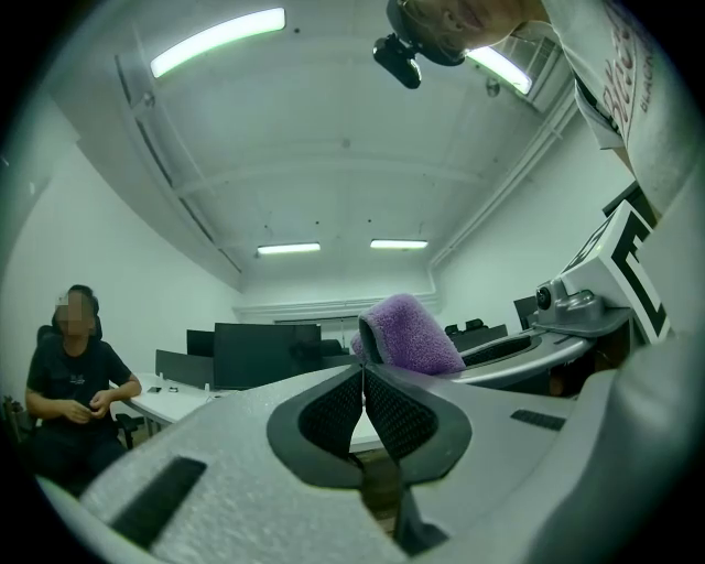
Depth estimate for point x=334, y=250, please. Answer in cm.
398
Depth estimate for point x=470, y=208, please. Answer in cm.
289
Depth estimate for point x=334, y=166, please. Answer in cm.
204
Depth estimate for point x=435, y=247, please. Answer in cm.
393
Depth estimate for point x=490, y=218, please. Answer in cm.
248
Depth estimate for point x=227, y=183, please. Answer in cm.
206
